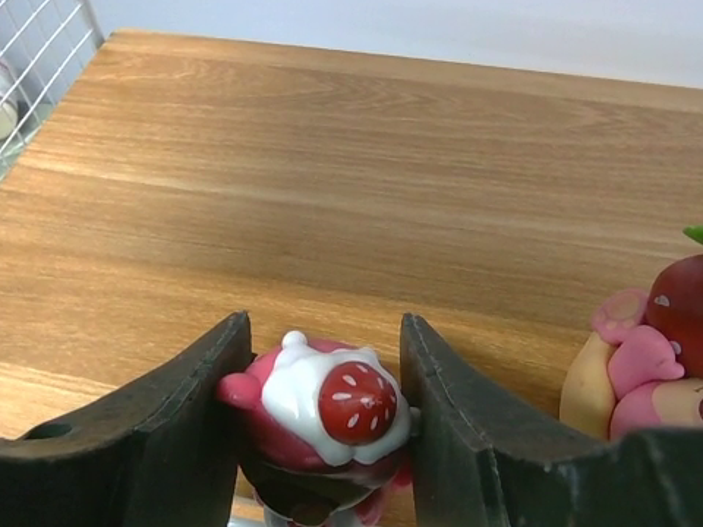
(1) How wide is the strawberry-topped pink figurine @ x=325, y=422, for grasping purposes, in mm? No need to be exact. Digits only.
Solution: 37
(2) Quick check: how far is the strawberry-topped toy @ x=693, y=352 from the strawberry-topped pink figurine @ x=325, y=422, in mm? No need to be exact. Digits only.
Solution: 81
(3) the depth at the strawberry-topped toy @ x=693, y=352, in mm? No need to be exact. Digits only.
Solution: 123
